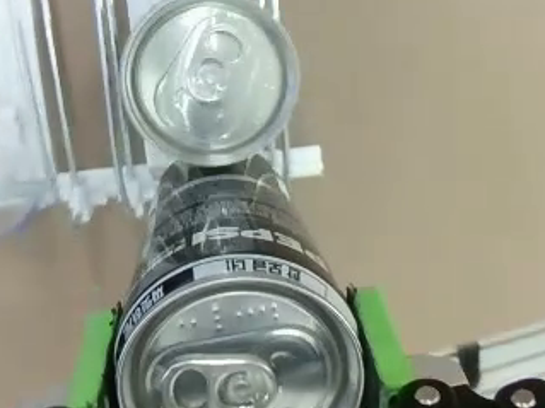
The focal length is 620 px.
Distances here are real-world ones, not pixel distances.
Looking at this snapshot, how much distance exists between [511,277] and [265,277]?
327 millimetres

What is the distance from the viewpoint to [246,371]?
0.123 metres

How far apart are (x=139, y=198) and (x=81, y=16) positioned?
10.6 cm

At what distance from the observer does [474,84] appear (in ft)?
1.162

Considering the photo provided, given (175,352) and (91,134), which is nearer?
(175,352)

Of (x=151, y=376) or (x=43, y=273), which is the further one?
(x=43, y=273)

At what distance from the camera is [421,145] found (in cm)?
36.2

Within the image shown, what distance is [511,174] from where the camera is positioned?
378 mm

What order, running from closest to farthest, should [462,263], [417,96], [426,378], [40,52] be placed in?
1. [426,378]
2. [40,52]
3. [417,96]
4. [462,263]

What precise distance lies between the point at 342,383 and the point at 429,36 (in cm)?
26.3

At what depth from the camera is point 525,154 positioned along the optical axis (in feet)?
1.230

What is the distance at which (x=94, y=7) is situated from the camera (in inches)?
11.99

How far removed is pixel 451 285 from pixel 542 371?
0.309 meters

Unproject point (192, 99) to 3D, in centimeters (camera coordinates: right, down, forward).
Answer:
(-2.4, -3.1, 18.1)

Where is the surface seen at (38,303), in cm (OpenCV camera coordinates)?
(-14.3, 6.3, 35.9)

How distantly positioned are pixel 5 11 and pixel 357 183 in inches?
8.76

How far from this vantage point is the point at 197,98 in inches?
7.12

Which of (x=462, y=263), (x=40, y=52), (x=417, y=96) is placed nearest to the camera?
(x=40, y=52)

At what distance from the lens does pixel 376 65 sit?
1.120 ft

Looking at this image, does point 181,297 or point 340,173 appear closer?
point 181,297

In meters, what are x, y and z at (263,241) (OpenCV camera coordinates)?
(-0.002, 0.009, 0.139)

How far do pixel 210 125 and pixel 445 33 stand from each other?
0.211 meters

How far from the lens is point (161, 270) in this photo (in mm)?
134
